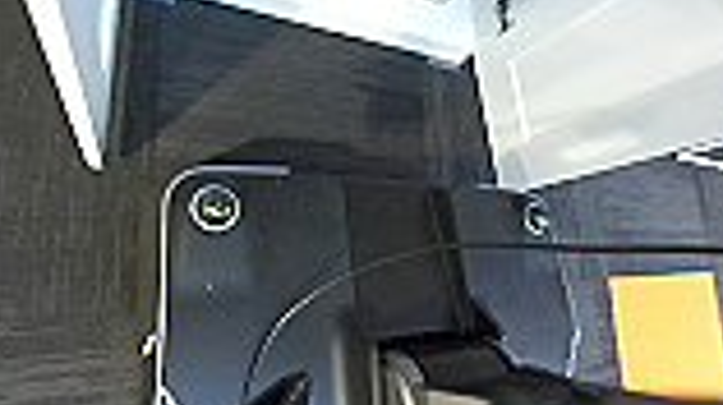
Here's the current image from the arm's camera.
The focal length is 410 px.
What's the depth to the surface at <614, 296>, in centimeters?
118.6 cm
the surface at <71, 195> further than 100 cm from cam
No
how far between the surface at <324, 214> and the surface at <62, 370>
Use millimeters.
463 mm
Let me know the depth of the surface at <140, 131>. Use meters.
0.714 m
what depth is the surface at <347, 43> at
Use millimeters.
953 mm
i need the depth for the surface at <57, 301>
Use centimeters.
61.7 cm
